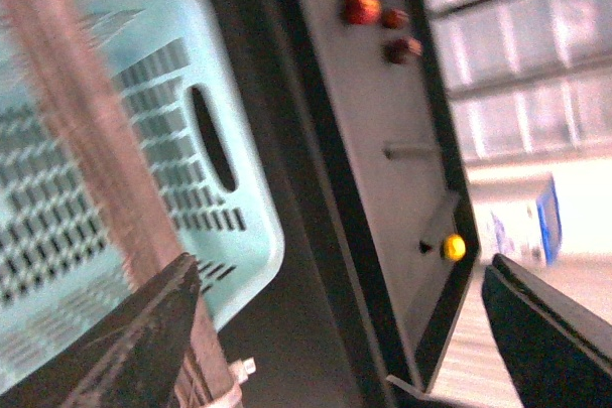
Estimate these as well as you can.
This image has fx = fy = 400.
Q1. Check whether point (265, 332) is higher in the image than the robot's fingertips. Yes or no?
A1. no

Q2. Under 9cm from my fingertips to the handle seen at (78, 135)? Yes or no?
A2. no

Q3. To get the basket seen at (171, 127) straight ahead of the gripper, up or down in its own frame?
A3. down

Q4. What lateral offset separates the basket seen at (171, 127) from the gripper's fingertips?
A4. left 14.2cm

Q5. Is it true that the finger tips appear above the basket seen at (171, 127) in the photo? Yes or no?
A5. no

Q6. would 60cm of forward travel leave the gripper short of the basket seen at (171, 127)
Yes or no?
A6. no

